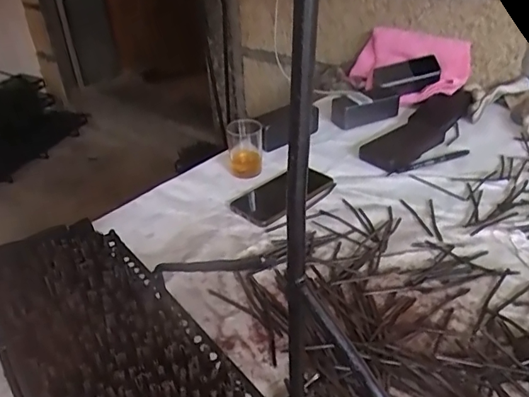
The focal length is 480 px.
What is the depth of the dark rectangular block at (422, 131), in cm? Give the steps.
Opposite edges: (370, 164), (471, 93)
Actual size ≈ 22.8 cm
Size in pixels = √((471 - 370)² + (164 - 93)²) = 123 px
Distance = focal length · actual size / size in pixels = 480 · 22.8 / 123 = 89.0 cm
